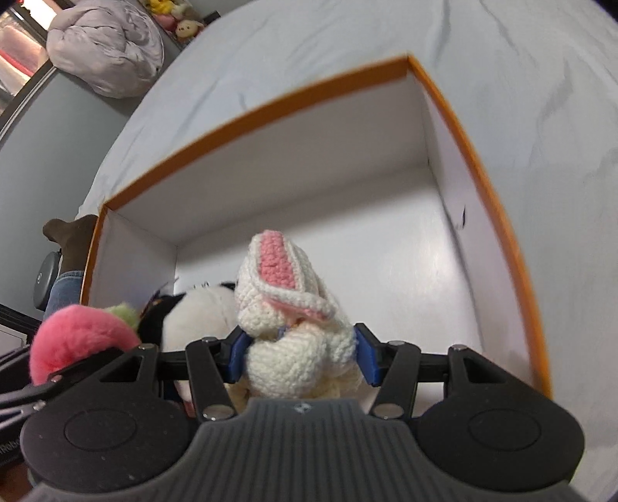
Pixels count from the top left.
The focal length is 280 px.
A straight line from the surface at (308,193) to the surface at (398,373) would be 19.0 cm long.
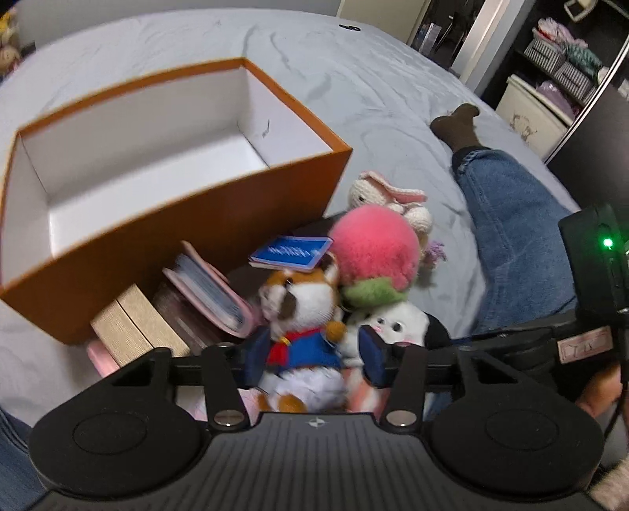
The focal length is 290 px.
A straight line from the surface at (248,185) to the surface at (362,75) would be 62.5 cm long.
